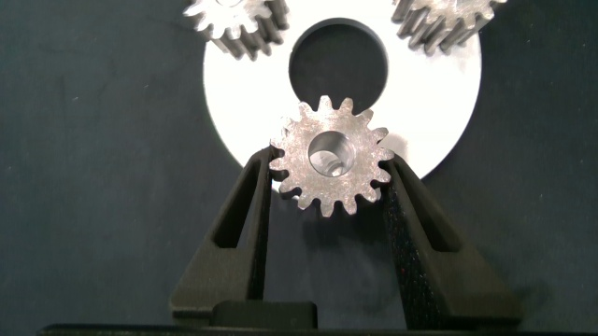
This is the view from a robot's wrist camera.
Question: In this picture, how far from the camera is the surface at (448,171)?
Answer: around 158mm

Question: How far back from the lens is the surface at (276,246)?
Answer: around 166mm

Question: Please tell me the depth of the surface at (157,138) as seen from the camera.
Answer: around 168mm

